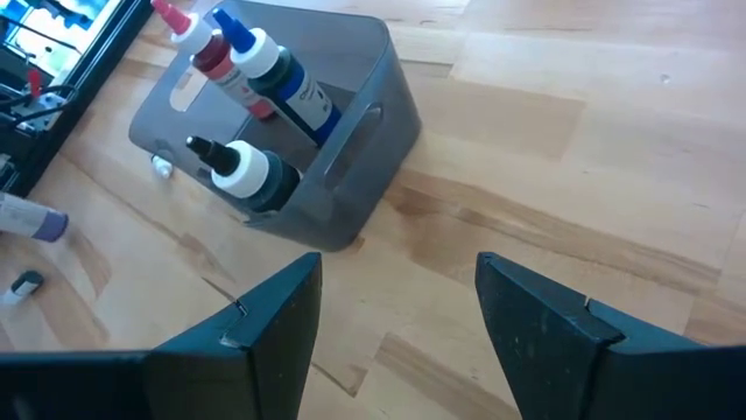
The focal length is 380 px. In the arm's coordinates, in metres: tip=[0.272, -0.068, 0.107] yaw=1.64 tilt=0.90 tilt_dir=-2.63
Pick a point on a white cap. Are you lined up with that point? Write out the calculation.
White cap: pixel (241, 184)
Spot straight below the gripper: (497, 323)
Gap right in the picture ≈ -0.098 m
Gap up in the picture ≈ 0.062 m
Picture right, in the arm's axes = (cos(yaw), sin(yaw)) = (cos(1.64), sin(1.64)) = (-0.069, 0.998)
Picture up, in the arm's axes = (-sin(yaw), cos(yaw)) = (-0.998, -0.069)
Move = gap right × picture right + gap up × picture up = -0.098 × (-0.069, 0.998) + 0.062 × (-0.998, -0.069) = (-0.055, -0.102) m
New position = tip + move = (0.272, -0.068) + (-0.055, -0.102) = (0.217, -0.170) m
Length of the move = √((-0.055)² + (-0.102)²) = 0.116 m
Lined up (within 0.02 m)? 0.116 ≥ 0.02, so no
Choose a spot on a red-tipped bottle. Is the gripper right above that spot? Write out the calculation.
Red-tipped bottle: pixel (201, 41)
Spot straight below the gripper: (497, 323)
Gap right in the picture ≈ -0.165 m
Gap up in the picture ≈ 0.198 m
Picture right, in the arm's axes = (cos(yaw), sin(yaw)) = (cos(1.64), sin(1.64)) = (-0.069, 0.998)
Picture up, in the arm's axes = (-sin(yaw), cos(yaw)) = (-0.998, -0.069)
Move = gap right × picture right + gap up × picture up = -0.165 × (-0.069, 0.998) + 0.198 × (-0.998, -0.069) = (-0.186, -0.178) m
New position = tip + move = (0.272, -0.068) + (-0.186, -0.178) = (0.086, -0.246) m
Length of the move = √((-0.186)² + (-0.178)²) = 0.257 m
Lined up (within 0.02 m)? 0.257 ≥ 0.02, so no
